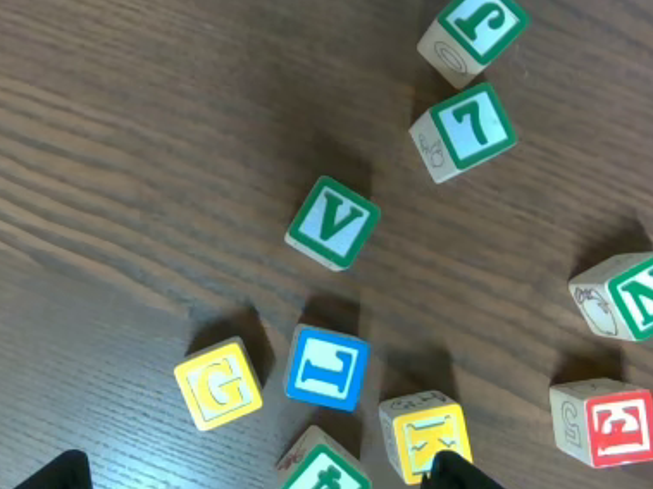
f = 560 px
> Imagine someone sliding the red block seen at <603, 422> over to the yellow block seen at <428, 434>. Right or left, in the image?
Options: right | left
left
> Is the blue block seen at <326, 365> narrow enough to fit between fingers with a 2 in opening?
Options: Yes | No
Yes
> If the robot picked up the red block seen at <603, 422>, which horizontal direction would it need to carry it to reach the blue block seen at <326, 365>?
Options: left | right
left
